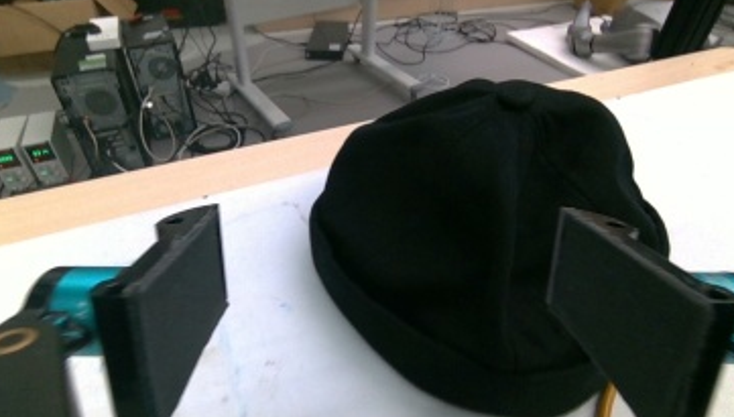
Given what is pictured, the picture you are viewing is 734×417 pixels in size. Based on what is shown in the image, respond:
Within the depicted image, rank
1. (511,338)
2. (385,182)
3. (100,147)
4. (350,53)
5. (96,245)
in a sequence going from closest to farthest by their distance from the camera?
(511,338), (385,182), (96,245), (100,147), (350,53)

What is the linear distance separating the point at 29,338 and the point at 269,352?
0.173m

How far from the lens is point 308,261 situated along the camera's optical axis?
0.272 meters

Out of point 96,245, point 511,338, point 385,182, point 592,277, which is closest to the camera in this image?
point 592,277

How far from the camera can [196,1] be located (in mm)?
2400

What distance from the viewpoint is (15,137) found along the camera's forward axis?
1319mm

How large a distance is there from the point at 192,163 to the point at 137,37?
1334 mm

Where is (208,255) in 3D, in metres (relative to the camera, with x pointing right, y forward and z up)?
(-0.034, 0.094, -0.010)

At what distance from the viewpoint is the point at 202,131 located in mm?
1596

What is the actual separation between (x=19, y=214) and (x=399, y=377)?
12.22 inches

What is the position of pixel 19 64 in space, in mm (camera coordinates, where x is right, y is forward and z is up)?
(-1630, 1974, 677)

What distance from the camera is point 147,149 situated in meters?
1.395

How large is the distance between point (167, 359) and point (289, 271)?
0.192m

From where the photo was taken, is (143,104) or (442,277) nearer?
(442,277)

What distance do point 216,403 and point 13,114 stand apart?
6.857ft

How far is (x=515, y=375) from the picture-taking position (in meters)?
0.178

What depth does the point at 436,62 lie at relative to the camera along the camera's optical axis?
2.222m

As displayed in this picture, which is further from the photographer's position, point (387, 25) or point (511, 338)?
point (387, 25)

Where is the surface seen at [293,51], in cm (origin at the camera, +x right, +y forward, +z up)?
(-37.8, 225.1, 80.3)

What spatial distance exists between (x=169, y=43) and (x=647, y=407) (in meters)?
1.628

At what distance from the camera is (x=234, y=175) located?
13.94 inches

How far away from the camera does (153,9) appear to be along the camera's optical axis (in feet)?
7.818

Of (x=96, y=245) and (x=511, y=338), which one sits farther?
(x=96, y=245)
